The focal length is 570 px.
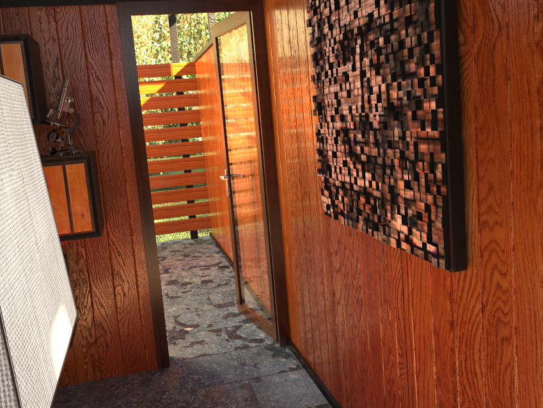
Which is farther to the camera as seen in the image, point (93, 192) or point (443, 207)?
point (93, 192)

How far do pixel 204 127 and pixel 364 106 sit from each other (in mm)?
4335

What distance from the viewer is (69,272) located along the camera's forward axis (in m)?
2.93

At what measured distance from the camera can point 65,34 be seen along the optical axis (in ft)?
9.11

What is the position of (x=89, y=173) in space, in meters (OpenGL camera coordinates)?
(-0.84, 0.14, -2.61)

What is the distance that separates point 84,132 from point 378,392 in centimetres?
187

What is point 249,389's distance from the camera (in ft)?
9.13

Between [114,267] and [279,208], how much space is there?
3.05ft

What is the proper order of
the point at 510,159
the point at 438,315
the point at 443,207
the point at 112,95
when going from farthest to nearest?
the point at 112,95, the point at 438,315, the point at 443,207, the point at 510,159

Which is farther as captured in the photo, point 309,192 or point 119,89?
point 119,89

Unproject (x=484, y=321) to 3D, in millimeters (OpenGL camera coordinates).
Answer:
(496, -273, -1324)

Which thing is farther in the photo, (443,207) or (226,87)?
(226,87)

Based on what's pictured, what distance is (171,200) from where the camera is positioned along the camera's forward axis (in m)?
6.24

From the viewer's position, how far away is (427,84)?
131 cm

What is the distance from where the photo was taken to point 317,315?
8.75ft

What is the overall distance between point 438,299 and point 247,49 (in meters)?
2.05

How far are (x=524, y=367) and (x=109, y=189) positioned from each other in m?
2.24

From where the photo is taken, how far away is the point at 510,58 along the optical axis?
1.12 m

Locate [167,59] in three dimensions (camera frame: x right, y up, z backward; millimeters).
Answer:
(-1857, 2591, -10119)

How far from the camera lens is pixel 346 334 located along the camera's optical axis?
2.29m

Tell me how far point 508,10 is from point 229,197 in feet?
9.12

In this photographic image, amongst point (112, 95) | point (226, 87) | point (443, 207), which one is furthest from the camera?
point (226, 87)

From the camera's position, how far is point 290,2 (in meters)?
2.50
